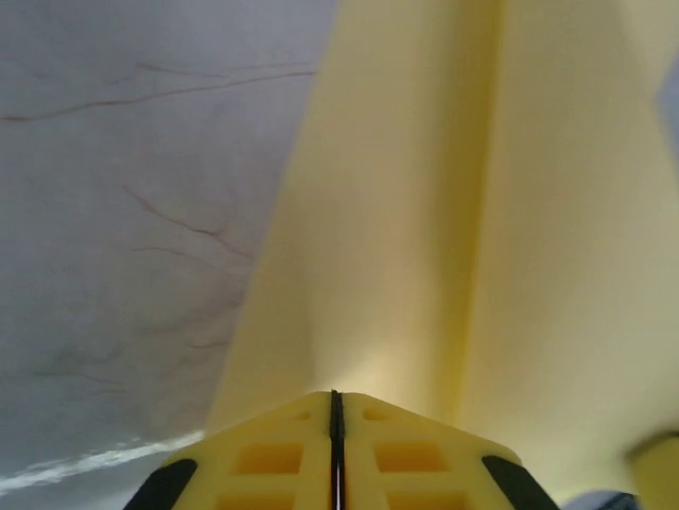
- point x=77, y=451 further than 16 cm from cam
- no
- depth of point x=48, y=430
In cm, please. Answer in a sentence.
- The z-distance from the camera to point x=48, y=430 is 6.9 cm.
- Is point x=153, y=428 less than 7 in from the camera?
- yes
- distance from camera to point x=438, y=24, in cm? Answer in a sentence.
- From the lens, point x=438, y=24 is about 7.6 cm away.
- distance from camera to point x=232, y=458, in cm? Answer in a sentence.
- From the lens, point x=232, y=458 is about 6.4 cm away.
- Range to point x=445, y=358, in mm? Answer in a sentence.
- Along the camera's viewing axis, point x=445, y=358 is 121 mm out.
